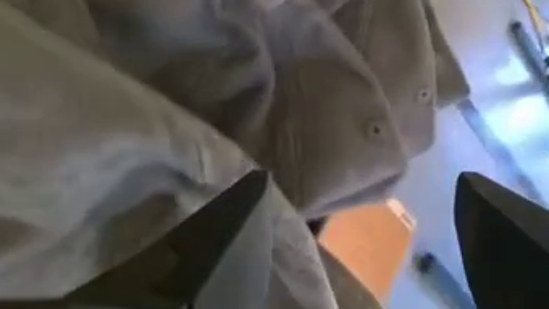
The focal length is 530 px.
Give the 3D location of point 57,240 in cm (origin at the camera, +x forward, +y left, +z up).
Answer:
(16.7, 6.5, -2.6)

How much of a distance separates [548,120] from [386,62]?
2673mm

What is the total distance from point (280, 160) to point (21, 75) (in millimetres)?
104

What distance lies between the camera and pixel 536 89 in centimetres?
250.7

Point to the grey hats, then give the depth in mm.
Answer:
(335, 152), 214 mm

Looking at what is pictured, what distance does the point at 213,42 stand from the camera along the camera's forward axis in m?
0.20

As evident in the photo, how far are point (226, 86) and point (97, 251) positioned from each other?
0.07 meters

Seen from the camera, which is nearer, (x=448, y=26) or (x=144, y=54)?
(x=144, y=54)

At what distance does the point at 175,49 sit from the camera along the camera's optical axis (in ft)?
0.65

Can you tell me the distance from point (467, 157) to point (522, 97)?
0.59 m

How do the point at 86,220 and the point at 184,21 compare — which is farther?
the point at 184,21

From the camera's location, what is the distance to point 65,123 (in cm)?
14.8

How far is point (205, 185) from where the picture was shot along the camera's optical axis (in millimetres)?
164

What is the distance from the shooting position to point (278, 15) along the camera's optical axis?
0.20m

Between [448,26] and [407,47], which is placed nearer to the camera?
[407,47]

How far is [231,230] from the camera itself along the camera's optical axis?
3.01 inches

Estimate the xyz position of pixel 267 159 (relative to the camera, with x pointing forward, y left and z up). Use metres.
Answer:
(0.218, 0.002, -0.002)

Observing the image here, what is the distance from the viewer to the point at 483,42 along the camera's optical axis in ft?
7.43
